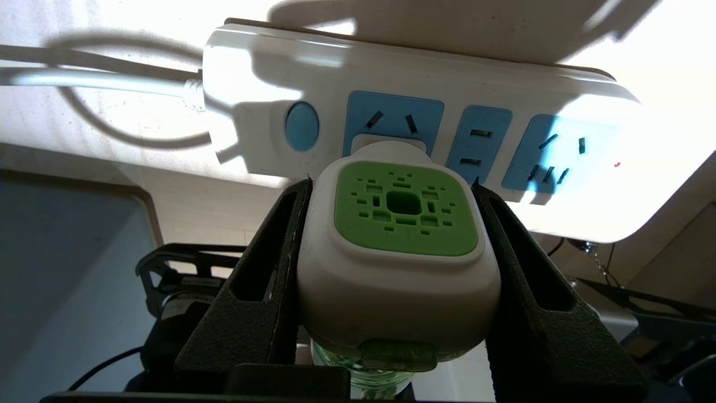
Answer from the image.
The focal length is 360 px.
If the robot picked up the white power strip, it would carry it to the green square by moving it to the left in the frame.
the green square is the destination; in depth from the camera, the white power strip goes closer
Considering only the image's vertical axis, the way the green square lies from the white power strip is down.
